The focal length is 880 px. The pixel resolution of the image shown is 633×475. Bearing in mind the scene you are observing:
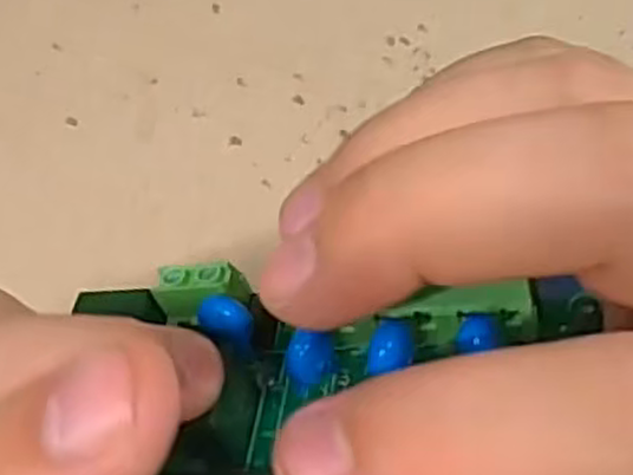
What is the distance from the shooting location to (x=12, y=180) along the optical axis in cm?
31.8

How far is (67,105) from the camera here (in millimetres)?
322

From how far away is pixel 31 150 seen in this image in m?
0.320

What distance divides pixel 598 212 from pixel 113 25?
25.1 cm

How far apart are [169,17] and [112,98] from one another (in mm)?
37

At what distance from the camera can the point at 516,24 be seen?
0.334 metres

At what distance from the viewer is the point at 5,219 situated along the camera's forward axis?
0.317 meters

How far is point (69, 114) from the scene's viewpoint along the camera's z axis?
1.056 feet

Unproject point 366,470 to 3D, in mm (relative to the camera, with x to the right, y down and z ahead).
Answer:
(6, 30, 114)

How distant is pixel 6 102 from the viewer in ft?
1.046

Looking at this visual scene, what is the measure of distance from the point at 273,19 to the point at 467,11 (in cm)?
7.4

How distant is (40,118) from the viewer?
0.321m

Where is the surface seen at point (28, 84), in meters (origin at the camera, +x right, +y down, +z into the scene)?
(-0.107, -0.057, 0.320)

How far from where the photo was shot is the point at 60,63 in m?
0.321

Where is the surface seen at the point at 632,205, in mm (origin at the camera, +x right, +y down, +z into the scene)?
(39, -4, 109)
